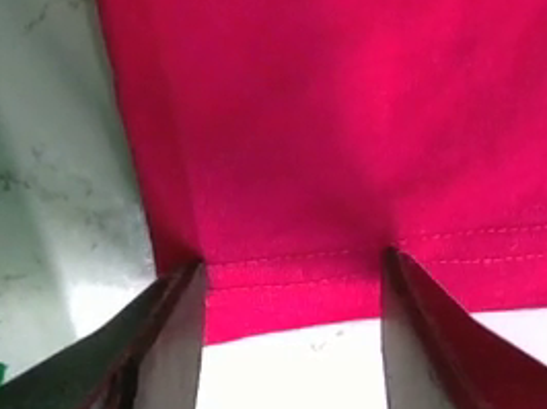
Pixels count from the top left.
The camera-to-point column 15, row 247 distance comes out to 14.2cm.
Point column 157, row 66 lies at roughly 11.6cm from the camera.
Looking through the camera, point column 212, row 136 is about 12.7cm away.
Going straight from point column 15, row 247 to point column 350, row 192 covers 5.9cm.
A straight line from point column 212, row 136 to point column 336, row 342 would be 6.6cm long.
